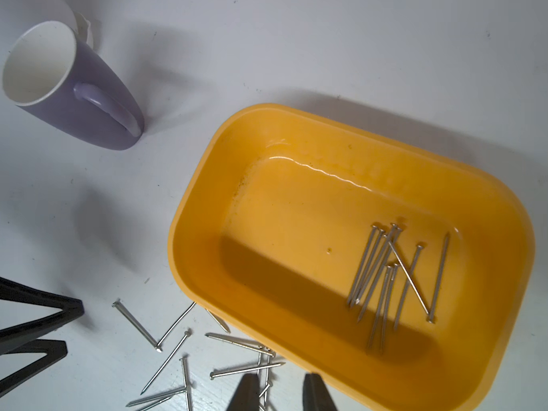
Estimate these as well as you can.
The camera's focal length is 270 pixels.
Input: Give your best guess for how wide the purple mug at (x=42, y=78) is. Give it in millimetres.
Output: Looks like 74 mm.
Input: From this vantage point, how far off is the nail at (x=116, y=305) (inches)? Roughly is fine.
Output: Looks like 11 in.
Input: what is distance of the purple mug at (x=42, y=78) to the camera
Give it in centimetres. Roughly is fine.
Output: The camera is 26 cm from the purple mug at (x=42, y=78).
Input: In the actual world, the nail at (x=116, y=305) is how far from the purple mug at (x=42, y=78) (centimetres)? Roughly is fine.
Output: Estimated: 22 cm.
